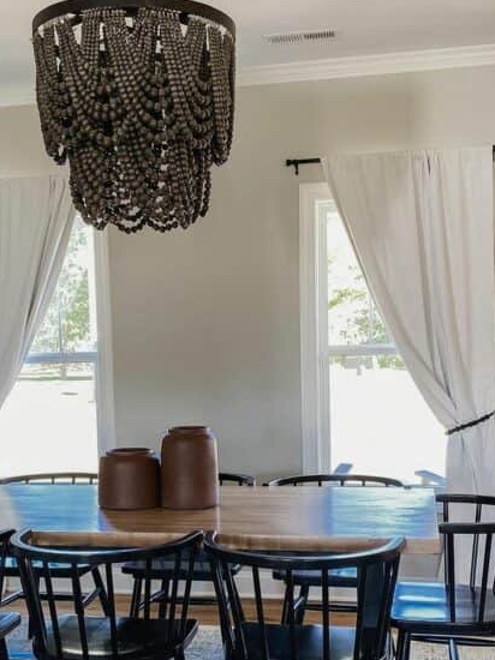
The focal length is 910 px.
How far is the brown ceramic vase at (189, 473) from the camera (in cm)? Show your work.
Endpoints: (189, 425), (189, 510)
True span ≈ 28.2 cm
Span in the image = 510 - 425 = 85 px
Distance = focal length · true span / span in the image = 910 · 28.2 / 85 = 301.9 cm
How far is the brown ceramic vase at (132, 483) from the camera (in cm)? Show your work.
Endpoints: (130, 447), (130, 511)
True span ≈ 21.3 cm
Span in the image = 511 - 447 = 64 px
Distance = focal length · true span / span in the image = 910 · 21.3 / 64 = 302.9 cm
